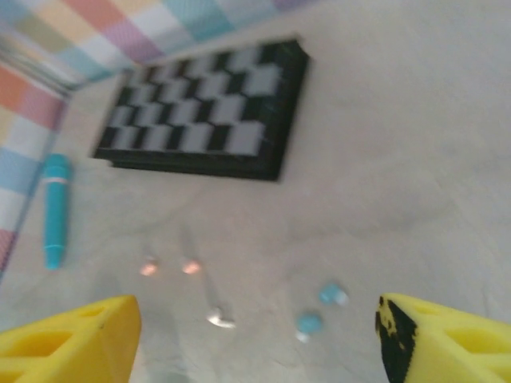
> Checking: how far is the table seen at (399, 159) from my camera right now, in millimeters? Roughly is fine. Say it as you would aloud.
Three hundred eleven millimetres
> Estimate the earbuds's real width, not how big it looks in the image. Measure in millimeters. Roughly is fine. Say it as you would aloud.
Nineteen millimetres
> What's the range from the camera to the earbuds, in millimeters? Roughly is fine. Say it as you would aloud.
Two hundred ninety-one millimetres
